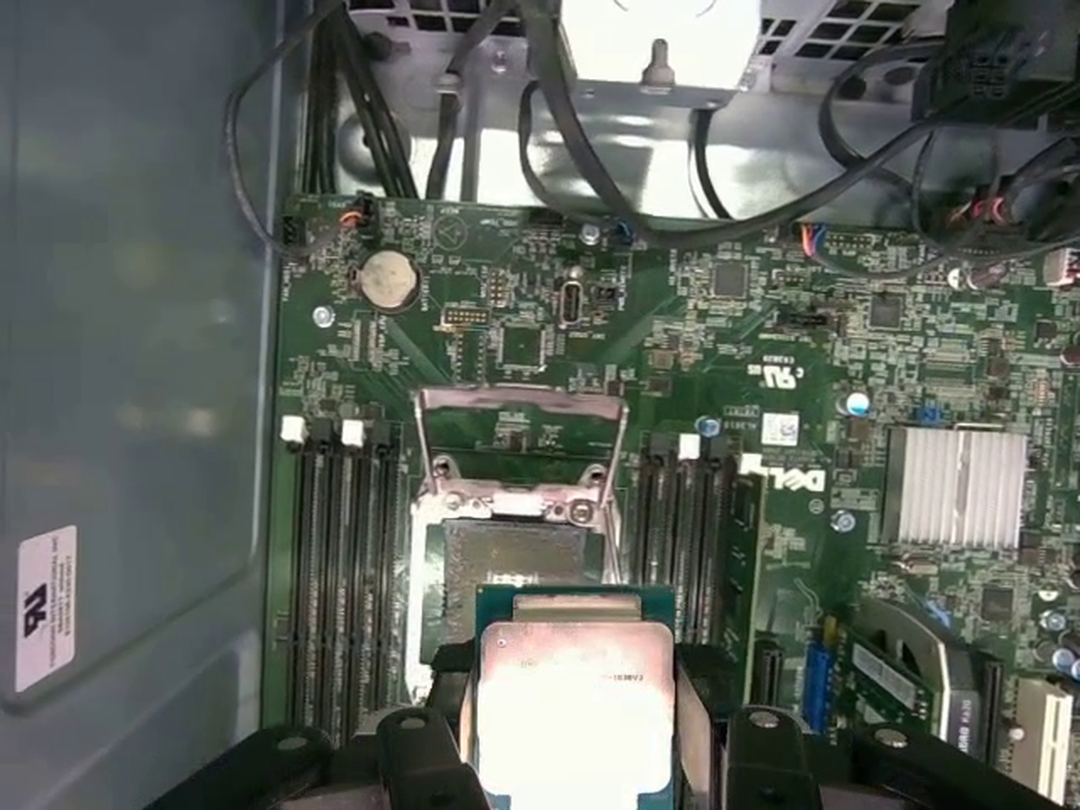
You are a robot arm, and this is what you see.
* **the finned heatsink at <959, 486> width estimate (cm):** 4.7
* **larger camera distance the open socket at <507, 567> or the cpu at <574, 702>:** open socket
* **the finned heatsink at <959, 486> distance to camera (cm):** 23.6
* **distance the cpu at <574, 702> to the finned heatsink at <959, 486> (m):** 0.175
